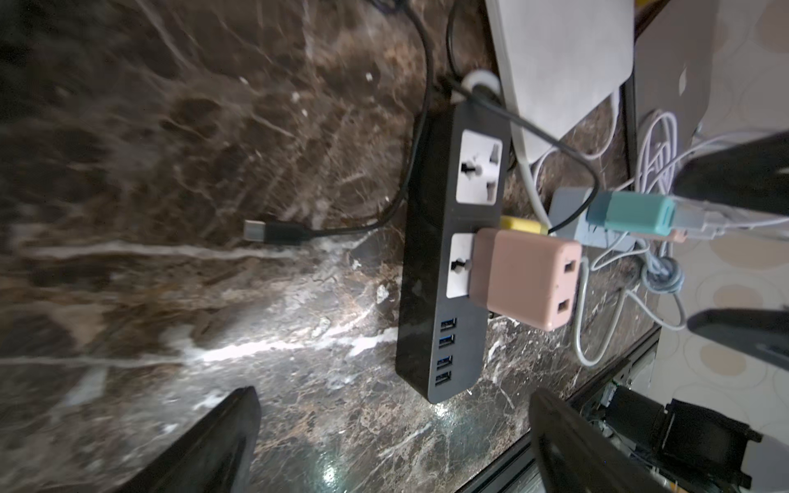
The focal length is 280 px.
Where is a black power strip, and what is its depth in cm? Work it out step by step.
Pixel: (453, 277)
Edge pixels: (430, 402), (467, 101)
Size in pixels = sqrt((467 - 430)**2 + (402 - 101)**2) = 303 px
True size ~ 15.2 cm
Depth = focal length * true size / size in pixels = 280 * 15.2 / 303 = 14.0 cm
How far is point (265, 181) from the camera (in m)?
0.119
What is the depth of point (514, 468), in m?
0.296
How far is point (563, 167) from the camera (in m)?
0.259
